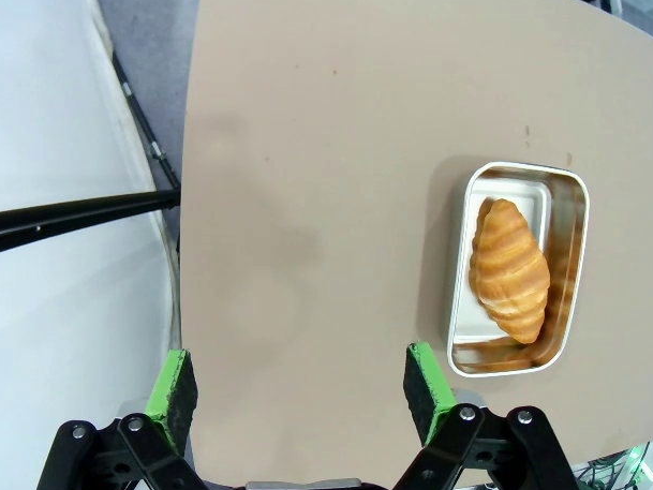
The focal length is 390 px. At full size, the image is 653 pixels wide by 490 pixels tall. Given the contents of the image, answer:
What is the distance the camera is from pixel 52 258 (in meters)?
0.653

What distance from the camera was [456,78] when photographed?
1.067ft

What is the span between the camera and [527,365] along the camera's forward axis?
338 millimetres

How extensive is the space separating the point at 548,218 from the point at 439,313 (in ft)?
0.488

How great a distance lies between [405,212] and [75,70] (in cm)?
99.2

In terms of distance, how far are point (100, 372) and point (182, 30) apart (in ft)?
3.127

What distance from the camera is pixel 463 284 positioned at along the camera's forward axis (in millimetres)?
361

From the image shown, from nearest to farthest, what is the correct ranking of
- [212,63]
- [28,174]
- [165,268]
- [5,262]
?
[212,63], [5,262], [28,174], [165,268]

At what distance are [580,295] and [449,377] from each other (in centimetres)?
17.6

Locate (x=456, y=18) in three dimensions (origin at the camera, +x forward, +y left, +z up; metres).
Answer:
(0.314, -0.125, 0.216)

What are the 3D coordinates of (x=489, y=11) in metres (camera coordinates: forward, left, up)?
(0.312, -0.162, 0.230)

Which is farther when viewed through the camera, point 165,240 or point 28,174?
point 165,240

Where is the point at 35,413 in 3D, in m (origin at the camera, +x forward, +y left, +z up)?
(0.506, 0.514, -0.297)

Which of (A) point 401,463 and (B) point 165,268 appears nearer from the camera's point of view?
(A) point 401,463

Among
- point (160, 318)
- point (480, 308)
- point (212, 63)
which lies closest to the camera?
point (212, 63)

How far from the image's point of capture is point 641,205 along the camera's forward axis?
0.350 meters

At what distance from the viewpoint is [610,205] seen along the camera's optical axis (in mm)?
349

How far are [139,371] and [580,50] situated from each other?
1071 mm

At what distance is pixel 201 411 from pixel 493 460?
36.8 centimetres

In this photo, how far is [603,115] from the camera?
33.1 centimetres

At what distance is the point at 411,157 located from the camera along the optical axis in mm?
339

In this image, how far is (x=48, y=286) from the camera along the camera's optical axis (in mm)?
627

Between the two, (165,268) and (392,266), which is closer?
(392,266)
